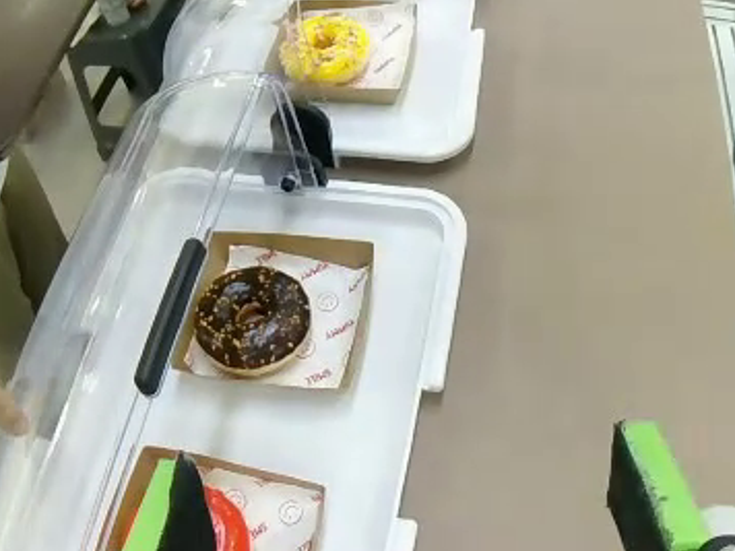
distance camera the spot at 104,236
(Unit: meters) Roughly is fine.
0.47 meters
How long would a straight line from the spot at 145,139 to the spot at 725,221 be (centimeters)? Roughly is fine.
50 centimeters
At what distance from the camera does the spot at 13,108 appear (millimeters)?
473 millimeters
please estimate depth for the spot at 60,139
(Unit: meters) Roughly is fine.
1.98 meters
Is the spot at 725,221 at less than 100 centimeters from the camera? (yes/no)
Yes
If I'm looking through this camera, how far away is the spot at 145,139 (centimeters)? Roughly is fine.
51 centimeters
